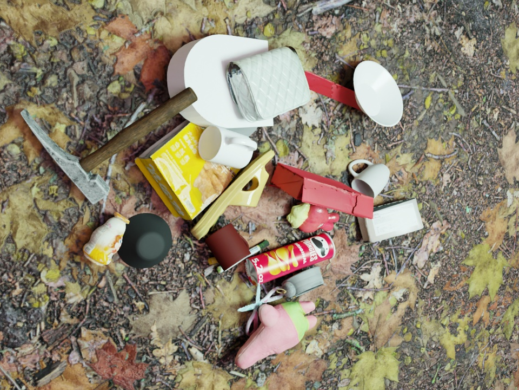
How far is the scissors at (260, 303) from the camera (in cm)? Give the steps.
Edge pixels: (285, 290), (245, 333)
Real span across the line of sight ≈ 14.3 cm
Span in pixels = √((285 - 245)² + (333 - 290)²) = 59 px
Focal length ≈ 500 px
Distance = focal length × real span / span in pixels = 500 × 14.3 / 59 = 121.2 cm
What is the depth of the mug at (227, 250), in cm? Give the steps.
Edge pixels: (218, 230), (238, 262)
Real span across the line of sight ≈ 8.7 cm
Span in pixels = √((238 - 218)² + (262 - 230)²) = 38 px
Distance = focal length × real span / span in pixels = 500 × 8.7 / 38 = 114.5 cm
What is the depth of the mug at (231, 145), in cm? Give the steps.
Edge pixels: (198, 140), (252, 155)
Real span across the line of sight ≈ 11.6 cm
Span in pixels = √((252 - 198)² + (155 - 140)²) = 56 px
Distance = focal length × real span / span in pixels = 500 × 11.6 / 56 = 103.6 cm
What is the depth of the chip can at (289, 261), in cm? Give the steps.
Edge pixels: (245, 273), (333, 241)
Real span across the line of sight ≈ 22.8 cm
Span in pixels = √((333 - 245)² + (273 - 241)²) = 94 px
Distance = focal length × real span / span in pixels = 500 × 22.8 / 94 = 121.3 cm
